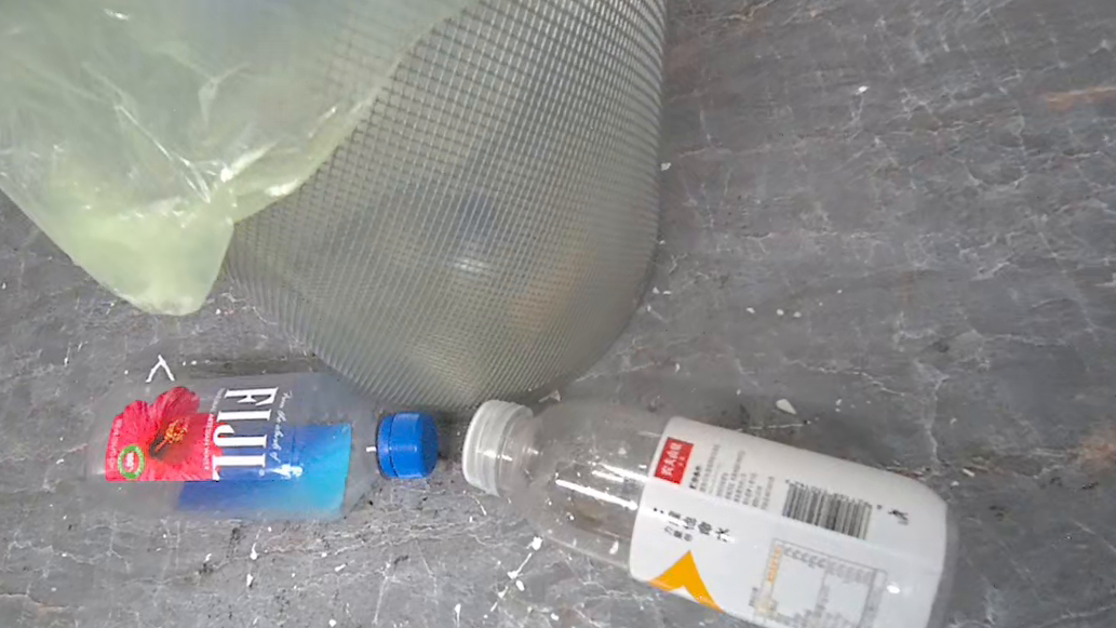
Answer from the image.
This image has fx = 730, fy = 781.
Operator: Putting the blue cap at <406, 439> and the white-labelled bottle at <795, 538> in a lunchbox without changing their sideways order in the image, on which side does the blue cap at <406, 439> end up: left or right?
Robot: left
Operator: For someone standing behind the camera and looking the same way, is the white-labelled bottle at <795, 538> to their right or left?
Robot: right
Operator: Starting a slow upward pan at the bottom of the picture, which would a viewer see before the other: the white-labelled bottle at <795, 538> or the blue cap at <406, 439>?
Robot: the white-labelled bottle
